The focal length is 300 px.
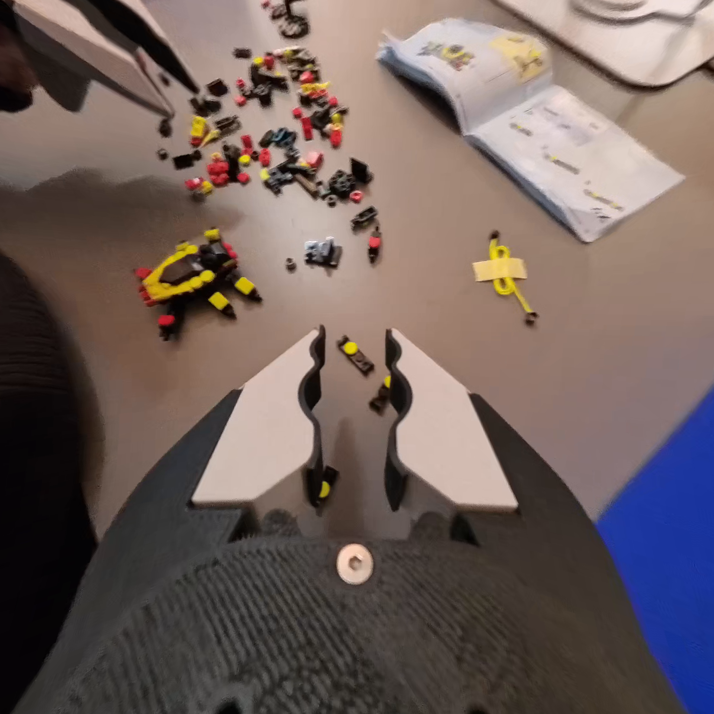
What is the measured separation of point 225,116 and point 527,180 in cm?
26.3

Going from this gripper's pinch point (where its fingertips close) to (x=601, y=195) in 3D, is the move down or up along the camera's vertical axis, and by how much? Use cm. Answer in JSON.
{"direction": "up", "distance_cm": 10.6}

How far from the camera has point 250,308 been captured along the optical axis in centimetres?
20.7

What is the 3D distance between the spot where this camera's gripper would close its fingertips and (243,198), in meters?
0.167

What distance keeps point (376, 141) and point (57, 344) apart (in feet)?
0.925

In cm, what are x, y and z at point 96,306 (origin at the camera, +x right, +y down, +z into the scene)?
(-18.4, -3.6, 21.1)

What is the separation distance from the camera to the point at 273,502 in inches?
2.55

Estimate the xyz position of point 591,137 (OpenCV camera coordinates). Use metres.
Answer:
(0.190, -0.177, 0.243)

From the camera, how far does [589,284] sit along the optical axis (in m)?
0.205

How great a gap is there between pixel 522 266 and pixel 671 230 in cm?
11.5

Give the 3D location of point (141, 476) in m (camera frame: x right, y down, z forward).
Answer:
(-0.126, 0.070, 0.175)

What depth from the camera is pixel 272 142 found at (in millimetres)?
256

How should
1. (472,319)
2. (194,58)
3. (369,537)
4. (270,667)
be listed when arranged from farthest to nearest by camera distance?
(194,58), (472,319), (369,537), (270,667)

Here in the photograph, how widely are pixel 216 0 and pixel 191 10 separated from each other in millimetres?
31

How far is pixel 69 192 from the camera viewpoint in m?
0.245

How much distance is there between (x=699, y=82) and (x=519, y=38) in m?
0.164

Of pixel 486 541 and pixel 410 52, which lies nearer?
pixel 486 541

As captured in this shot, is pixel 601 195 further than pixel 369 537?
Yes

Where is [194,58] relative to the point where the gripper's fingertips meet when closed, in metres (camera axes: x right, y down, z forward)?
(-0.160, -0.280, 0.143)

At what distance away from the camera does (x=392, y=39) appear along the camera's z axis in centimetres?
27.8

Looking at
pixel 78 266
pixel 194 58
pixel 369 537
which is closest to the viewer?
pixel 369 537

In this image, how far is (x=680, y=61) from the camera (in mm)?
266

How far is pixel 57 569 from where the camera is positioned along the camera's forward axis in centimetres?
15.9

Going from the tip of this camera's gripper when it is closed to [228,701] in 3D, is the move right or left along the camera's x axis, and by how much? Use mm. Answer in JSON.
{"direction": "left", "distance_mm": 16}

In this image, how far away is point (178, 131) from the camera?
26.3cm

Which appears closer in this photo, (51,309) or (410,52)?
(51,309)

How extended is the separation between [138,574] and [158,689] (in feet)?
0.063
